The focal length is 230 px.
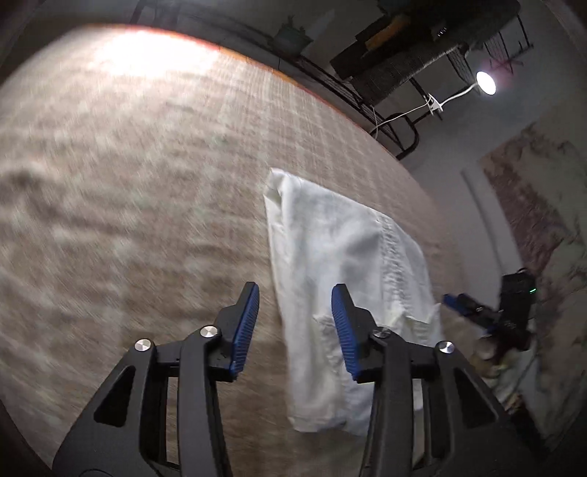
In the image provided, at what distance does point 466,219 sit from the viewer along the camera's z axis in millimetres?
1067

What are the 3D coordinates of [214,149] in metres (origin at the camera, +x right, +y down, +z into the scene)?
(-0.080, -0.082, 0.200)

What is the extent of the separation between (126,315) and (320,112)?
412 millimetres

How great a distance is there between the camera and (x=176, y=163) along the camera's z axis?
17.1 cm

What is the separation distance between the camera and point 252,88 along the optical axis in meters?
0.283

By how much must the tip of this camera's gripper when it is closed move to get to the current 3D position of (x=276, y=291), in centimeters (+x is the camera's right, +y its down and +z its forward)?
(-1.6, 1.1, 4.3)

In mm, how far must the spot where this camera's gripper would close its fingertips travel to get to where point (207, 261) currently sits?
71

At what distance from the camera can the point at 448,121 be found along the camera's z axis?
1.198 metres

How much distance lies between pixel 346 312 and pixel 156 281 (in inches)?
4.70

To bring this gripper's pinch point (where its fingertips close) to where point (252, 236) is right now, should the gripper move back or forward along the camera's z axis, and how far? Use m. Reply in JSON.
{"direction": "forward", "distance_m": 0.056}

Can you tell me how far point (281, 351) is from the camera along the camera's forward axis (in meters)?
0.156

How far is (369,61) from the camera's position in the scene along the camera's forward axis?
68.9 centimetres

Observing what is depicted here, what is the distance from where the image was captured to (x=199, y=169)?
0.182 m

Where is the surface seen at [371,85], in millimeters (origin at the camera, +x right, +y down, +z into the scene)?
(283, -563, 691)

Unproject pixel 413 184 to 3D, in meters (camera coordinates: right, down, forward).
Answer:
(0.333, -0.140, 0.572)

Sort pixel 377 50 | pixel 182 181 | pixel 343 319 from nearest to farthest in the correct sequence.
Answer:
pixel 343 319 → pixel 182 181 → pixel 377 50

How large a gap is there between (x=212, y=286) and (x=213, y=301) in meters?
0.011

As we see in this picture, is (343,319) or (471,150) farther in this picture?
(471,150)

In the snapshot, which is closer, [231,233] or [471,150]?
[231,233]

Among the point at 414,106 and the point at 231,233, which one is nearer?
the point at 231,233

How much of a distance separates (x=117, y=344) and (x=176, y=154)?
16.1 centimetres

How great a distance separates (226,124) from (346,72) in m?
0.889

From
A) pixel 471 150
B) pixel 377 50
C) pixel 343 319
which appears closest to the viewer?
pixel 343 319

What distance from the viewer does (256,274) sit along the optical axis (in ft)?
0.571

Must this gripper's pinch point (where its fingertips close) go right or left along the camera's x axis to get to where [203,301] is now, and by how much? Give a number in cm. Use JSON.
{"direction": "left", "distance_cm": 6.4}

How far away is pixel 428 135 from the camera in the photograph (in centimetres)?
134.4

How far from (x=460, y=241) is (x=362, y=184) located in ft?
3.760
